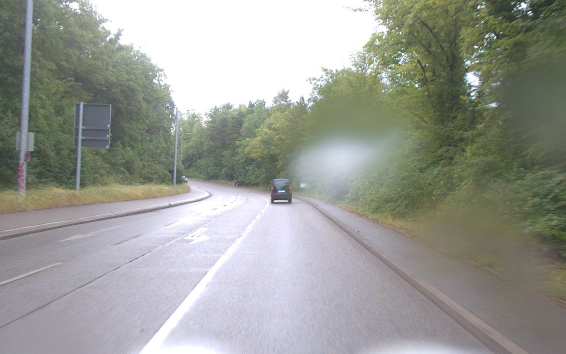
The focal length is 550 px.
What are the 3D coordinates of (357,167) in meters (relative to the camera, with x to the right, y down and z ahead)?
(4.71, -0.58, 34.93)

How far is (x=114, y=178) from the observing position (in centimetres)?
4329

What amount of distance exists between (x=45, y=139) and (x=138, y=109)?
67.7 feet

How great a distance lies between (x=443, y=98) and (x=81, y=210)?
651 inches

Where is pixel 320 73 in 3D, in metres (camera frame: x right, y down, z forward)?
(4.47, -11.81, 66.31)

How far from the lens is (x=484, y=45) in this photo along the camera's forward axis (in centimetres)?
1600

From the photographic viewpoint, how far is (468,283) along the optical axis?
7.69 metres

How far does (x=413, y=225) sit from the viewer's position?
16.2 metres

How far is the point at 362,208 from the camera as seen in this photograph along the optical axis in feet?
81.1

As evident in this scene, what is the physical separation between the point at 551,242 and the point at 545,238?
11.8 inches

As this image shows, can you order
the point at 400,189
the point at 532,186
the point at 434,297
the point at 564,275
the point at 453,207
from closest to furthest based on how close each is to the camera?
the point at 434,297
the point at 564,275
the point at 532,186
the point at 453,207
the point at 400,189

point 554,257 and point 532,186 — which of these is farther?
point 532,186

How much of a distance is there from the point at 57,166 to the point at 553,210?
26323 mm

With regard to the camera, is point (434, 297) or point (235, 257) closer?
point (434, 297)

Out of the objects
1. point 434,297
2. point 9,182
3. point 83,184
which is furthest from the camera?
point 83,184

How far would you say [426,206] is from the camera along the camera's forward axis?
1977 cm

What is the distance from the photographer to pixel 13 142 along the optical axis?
23.5 metres

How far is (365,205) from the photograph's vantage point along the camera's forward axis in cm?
2652

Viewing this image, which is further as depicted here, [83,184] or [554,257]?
[83,184]

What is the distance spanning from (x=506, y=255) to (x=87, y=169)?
2752 cm

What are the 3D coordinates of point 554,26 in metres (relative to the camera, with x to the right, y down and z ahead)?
(4.32, -2.28, 8.74)

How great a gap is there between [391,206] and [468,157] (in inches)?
150

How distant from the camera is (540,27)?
883cm
